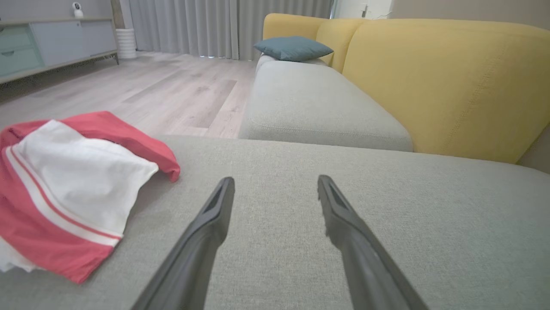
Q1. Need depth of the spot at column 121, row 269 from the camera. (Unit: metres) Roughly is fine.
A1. Roughly 0.2 meters.

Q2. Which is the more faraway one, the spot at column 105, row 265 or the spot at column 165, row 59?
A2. The spot at column 165, row 59.

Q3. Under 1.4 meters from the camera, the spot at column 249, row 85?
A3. Nope.

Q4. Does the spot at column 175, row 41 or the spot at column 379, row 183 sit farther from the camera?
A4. The spot at column 175, row 41.

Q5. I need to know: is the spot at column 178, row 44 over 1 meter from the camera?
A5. Yep.

